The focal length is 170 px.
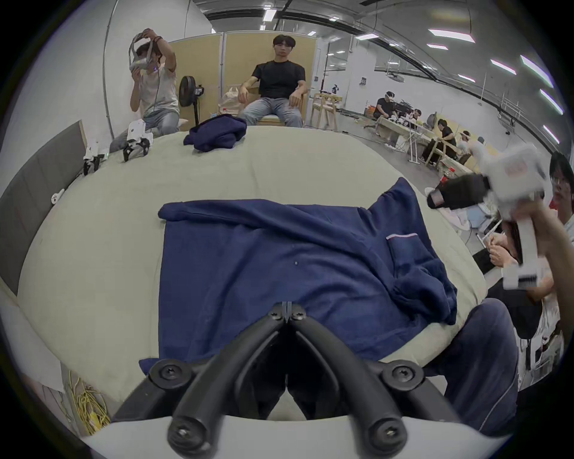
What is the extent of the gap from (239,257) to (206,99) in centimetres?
197.7

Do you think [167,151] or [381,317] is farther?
[167,151]

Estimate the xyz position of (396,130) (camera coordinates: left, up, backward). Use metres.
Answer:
(-2.394, 2.196, -2.807)

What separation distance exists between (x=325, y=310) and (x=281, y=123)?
4.734 ft

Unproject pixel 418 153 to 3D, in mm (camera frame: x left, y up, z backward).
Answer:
(-2850, 1683, -2729)

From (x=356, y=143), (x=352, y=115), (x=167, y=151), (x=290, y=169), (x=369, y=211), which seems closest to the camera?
(x=369, y=211)

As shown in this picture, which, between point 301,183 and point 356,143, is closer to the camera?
point 301,183

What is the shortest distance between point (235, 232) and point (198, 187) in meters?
0.21

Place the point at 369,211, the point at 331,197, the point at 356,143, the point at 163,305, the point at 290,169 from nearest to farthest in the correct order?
the point at 163,305 < the point at 369,211 < the point at 331,197 < the point at 290,169 < the point at 356,143

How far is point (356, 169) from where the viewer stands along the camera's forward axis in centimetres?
58.2

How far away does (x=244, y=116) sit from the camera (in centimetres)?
109.7

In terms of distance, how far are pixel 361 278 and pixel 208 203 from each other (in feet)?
1.07

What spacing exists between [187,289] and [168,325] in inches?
2.55

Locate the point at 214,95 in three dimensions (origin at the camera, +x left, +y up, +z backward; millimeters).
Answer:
(784, 1454, -1344)

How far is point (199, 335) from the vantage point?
0.17 m

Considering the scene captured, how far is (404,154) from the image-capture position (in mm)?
2737

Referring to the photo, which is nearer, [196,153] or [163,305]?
[163,305]

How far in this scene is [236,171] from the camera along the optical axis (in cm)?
47.0

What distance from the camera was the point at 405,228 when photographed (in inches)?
12.71

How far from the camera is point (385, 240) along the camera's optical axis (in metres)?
0.31

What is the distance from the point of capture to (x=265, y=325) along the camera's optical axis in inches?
3.18

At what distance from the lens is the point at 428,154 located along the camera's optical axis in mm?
2577

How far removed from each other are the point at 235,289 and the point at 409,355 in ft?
0.98
